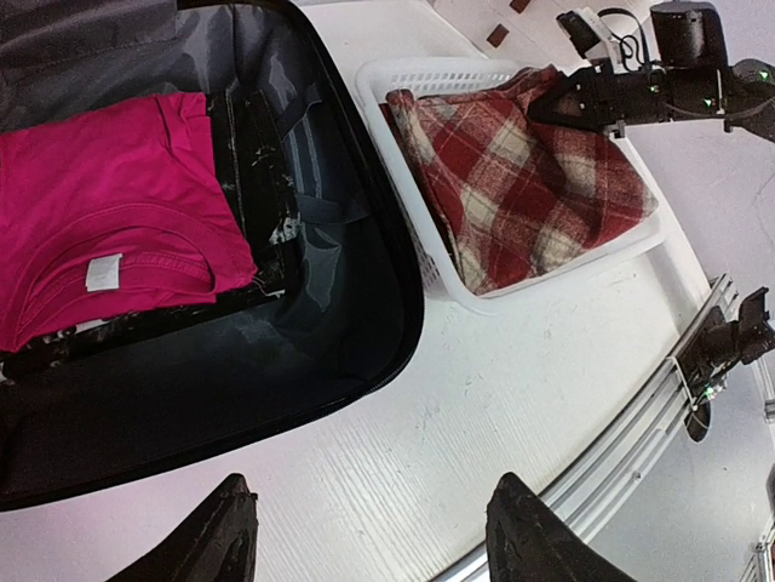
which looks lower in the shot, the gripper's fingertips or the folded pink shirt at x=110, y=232 the gripper's fingertips
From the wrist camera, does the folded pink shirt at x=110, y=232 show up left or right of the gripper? left
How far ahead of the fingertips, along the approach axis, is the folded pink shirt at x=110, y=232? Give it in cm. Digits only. 20
